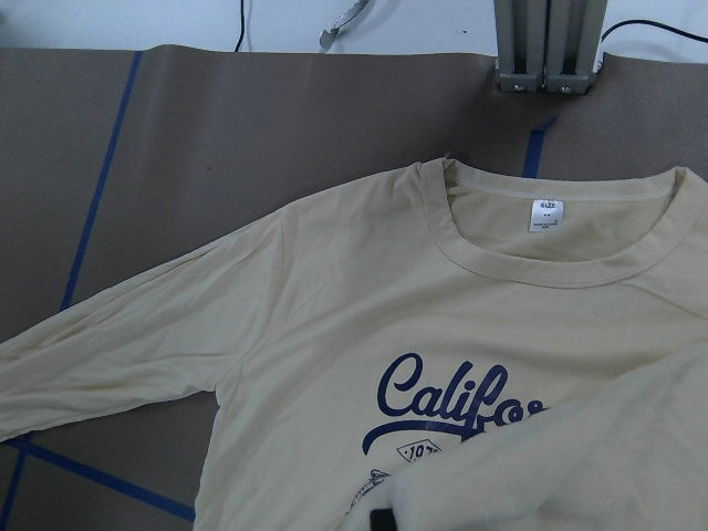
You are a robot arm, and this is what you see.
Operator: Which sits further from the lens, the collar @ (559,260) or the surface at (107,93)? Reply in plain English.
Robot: The surface at (107,93), I'd say.
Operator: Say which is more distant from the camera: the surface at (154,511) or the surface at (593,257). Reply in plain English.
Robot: That would be the surface at (154,511).
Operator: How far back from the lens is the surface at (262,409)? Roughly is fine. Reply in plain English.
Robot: Depth: 403 millimeters.
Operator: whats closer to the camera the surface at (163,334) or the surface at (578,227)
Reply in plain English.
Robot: The closer one is the surface at (578,227).
